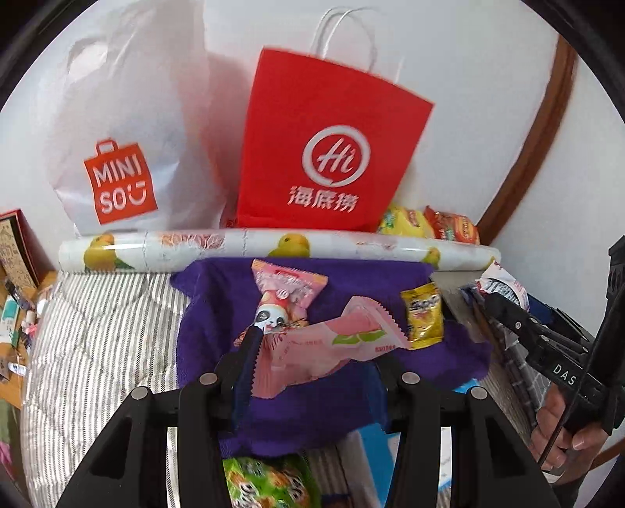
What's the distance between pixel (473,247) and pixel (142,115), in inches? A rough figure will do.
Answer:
From pixel (473,247) to pixel (142,115) it is 23 inches.
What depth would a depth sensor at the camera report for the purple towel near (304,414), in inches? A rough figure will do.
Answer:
From where the picture was taken, the purple towel near (304,414) is about 7 inches away.
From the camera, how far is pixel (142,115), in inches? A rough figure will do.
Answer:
Pixel (142,115) lies at roughly 6 inches from the camera.
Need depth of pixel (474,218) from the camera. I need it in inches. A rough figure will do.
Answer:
In this image, the depth of pixel (474,218) is roughly 23 inches.
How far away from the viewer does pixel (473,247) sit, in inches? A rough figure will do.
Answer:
From the viewpoint of this photo, pixel (473,247) is 17 inches away.
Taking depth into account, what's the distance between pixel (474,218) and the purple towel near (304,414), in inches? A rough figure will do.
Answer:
The 3D distance between pixel (474,218) and the purple towel near (304,414) comes to 28 inches.
